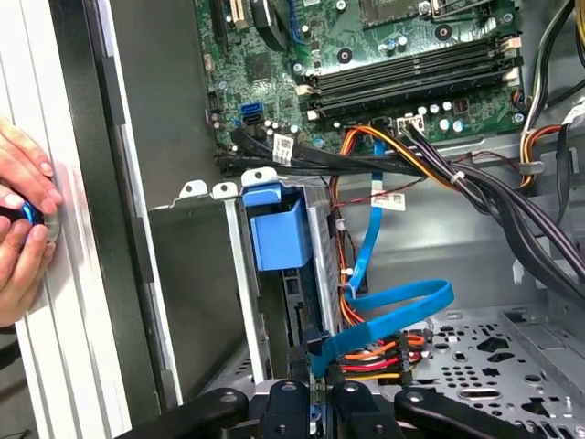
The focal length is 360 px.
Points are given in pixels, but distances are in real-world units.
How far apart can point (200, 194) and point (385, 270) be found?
0.199m

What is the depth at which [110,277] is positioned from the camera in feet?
0.572

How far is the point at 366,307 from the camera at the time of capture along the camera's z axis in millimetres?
218

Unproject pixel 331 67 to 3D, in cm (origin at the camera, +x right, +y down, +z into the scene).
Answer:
(3.4, -12.7, 29.5)

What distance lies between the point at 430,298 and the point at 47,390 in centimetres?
45.9

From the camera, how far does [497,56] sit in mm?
259

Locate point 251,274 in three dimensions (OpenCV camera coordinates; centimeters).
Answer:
(-1.9, 2.6, 18.4)

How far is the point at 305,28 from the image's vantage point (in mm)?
286

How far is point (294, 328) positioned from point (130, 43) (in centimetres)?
17.6

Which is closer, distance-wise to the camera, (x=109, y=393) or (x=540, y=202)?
(x=540, y=202)

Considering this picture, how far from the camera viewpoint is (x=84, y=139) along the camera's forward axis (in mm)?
170

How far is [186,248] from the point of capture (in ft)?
0.811

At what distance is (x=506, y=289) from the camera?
298mm

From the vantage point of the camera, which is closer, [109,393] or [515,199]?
[515,199]

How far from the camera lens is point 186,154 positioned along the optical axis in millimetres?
253

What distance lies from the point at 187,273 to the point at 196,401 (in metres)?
0.145

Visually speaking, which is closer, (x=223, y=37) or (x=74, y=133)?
(x=74, y=133)
